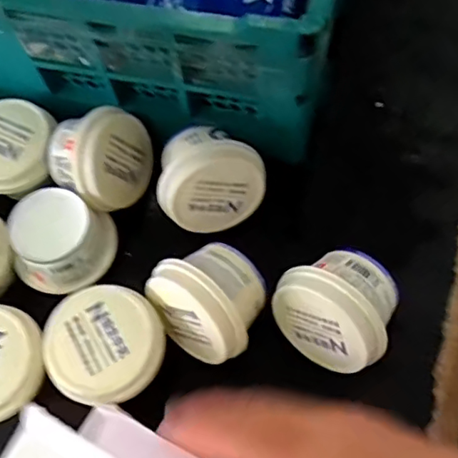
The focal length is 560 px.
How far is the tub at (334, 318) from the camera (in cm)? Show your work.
Edge pixels: (271, 303), (398, 303)
Real size ~ 9.4 cm
Size in the image = 398 - 271 = 127 px
Depth = focal length * real size / size in the image = 560 * 9.4 / 127 = 41.4 cm
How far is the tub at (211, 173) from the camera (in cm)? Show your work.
Edge pixels: (157, 180), (266, 180)
Real size ~ 9.1 cm
Size in the image = 266 - 157 = 109 px
Depth = focal length * real size / size in the image = 560 * 9.1 / 109 = 46.8 cm
